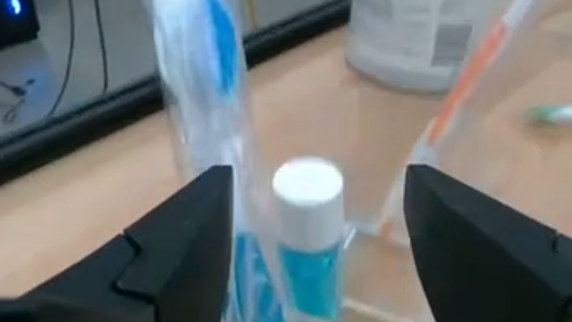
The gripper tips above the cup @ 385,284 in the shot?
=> Yes.
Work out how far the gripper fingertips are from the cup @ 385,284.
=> Around 166 millimetres to the cup @ 385,284.
